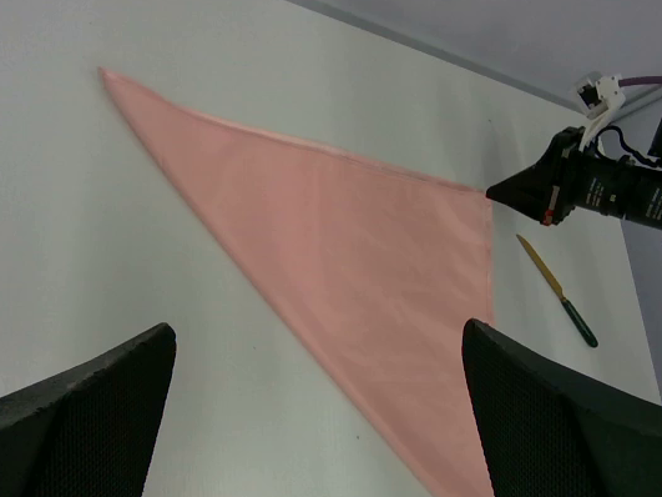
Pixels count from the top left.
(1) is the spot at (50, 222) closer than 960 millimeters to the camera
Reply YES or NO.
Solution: YES
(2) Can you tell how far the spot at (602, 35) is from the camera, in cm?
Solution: 73 centimeters
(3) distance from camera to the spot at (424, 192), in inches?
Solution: 24 inches
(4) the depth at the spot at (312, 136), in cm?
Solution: 55 centimeters
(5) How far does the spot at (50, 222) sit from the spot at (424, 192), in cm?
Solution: 41 centimeters
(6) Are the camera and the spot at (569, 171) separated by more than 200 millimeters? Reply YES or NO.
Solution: YES
